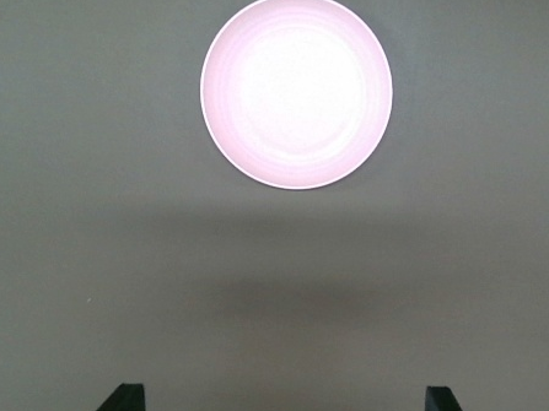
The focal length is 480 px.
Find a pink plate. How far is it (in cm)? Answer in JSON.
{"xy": [297, 79], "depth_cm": 50.5}
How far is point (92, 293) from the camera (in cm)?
54.2
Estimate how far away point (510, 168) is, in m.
0.53
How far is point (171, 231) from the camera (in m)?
0.53
